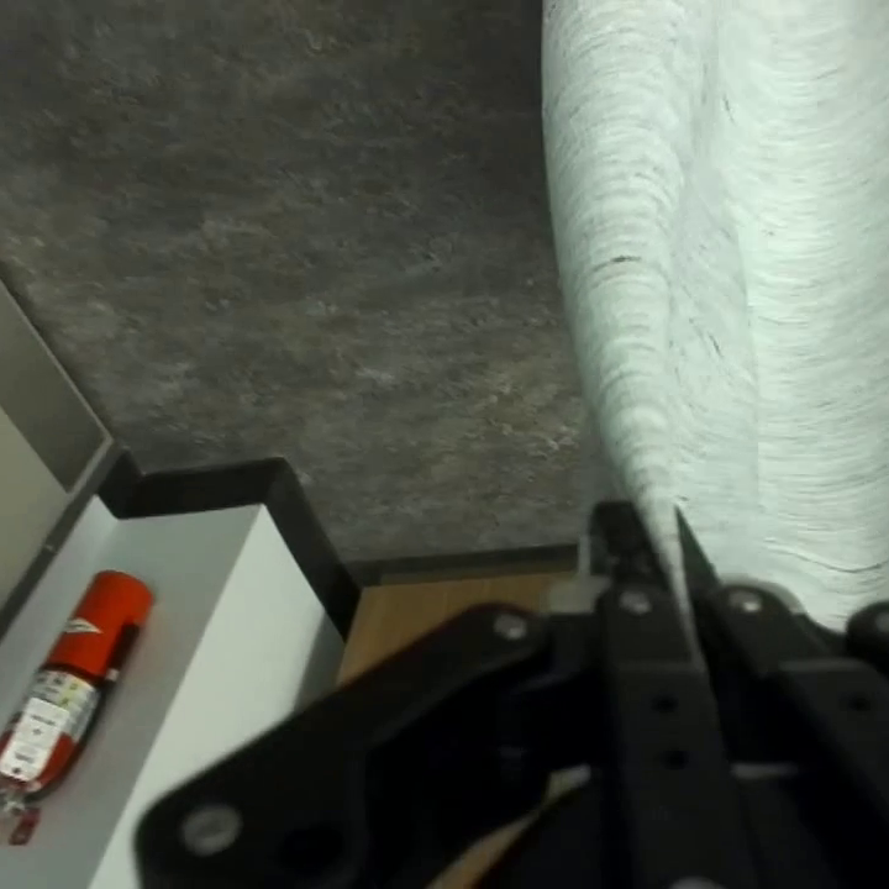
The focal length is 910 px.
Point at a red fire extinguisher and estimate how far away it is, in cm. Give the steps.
Pixel: (47, 732)
Edge pixels: (29, 689), (93, 726)
Size in the image = sqrt((93 - 29)^2 + (726 - 689)^2) = 74 px
Physical size: about 14.4 cm
Distance from the camera = focal length * physical size / size in the image = 910 * 14.4 / 74 = 177.1 cm
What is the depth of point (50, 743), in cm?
170.6
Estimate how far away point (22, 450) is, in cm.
206.9
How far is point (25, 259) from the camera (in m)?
1.89
